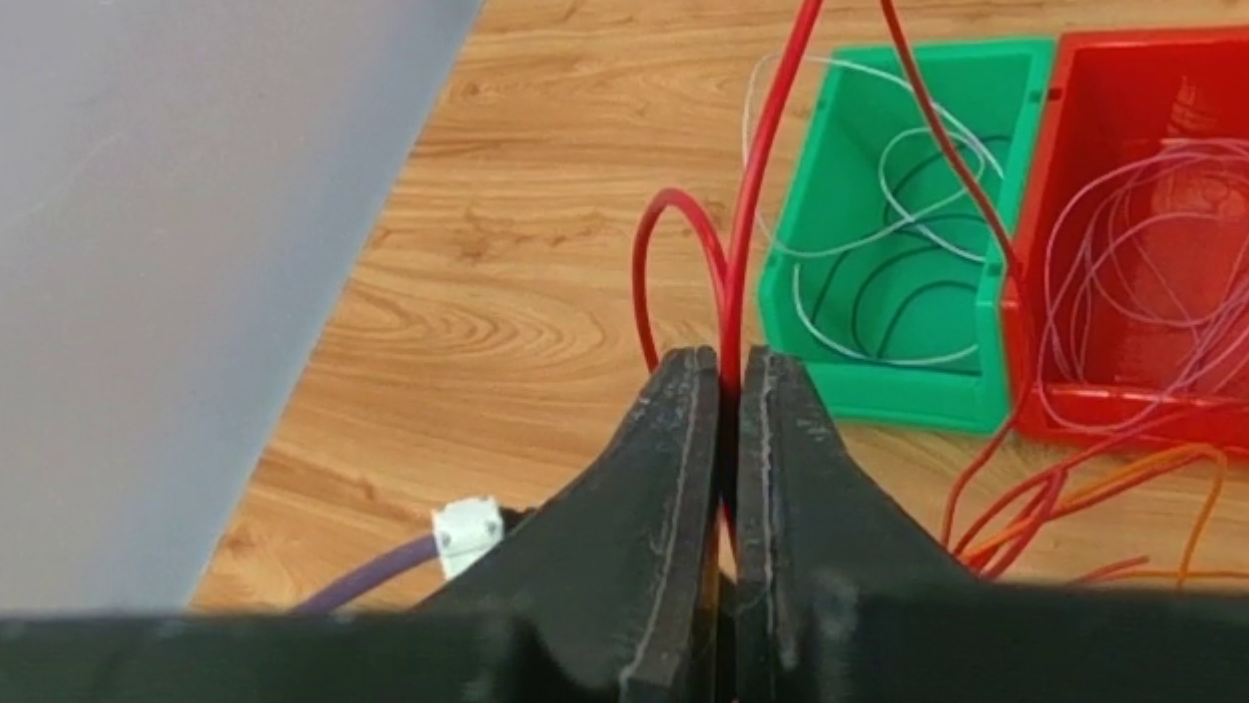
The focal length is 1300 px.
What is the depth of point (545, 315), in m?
0.785
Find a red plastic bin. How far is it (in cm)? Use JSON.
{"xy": [1153, 87], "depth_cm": 59.2}
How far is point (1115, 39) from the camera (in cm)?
57.8
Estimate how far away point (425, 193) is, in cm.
90.2
